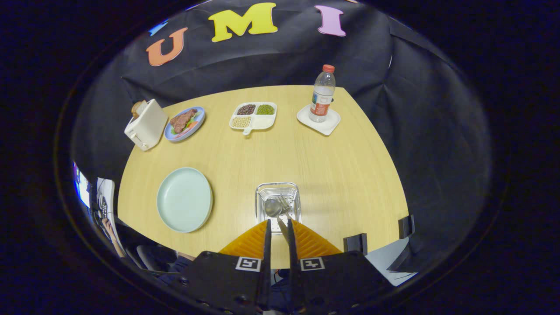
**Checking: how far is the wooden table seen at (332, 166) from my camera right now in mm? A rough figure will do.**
around 380 millimetres

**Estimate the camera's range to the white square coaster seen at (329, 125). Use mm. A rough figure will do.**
around 452 millimetres

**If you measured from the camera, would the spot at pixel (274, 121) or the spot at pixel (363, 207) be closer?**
the spot at pixel (363, 207)

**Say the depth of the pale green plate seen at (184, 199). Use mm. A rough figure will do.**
around 311 millimetres

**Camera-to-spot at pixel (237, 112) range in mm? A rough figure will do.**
around 498 millimetres

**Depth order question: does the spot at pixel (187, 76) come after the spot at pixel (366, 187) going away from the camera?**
yes

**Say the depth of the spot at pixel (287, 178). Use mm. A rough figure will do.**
around 361 millimetres

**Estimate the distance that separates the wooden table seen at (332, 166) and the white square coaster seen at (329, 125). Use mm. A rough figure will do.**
around 174 millimetres

